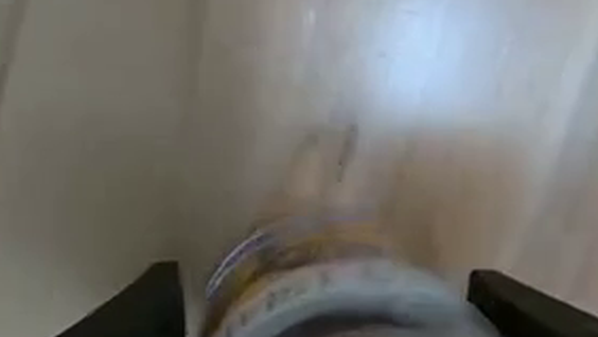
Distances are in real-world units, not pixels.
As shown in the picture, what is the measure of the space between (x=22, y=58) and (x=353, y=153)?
57 millimetres

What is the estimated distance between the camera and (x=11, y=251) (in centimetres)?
11.4

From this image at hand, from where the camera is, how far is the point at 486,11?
115 millimetres

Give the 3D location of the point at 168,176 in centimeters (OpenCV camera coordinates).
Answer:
(-2.2, 0.1, 11.4)

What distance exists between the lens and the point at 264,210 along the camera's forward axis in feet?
0.382

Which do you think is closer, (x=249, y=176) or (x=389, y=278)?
(x=389, y=278)

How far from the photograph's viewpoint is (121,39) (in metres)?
0.111

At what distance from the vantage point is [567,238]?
0.123 meters

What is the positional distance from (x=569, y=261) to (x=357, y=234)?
4.0cm

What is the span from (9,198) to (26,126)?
0.041ft

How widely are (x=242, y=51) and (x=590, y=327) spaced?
0.065m

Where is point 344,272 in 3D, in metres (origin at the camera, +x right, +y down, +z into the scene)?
(0.006, 0.013, 0.086)

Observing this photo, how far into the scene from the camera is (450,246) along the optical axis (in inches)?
4.76

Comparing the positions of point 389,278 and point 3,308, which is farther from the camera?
point 3,308

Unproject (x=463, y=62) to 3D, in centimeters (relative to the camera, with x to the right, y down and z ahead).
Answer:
(2.7, -1.8, 11.6)

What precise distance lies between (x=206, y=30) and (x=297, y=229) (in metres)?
0.036

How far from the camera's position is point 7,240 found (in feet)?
0.374

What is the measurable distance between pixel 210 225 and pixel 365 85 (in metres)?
0.035

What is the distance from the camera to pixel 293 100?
115mm

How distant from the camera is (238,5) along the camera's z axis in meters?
0.111
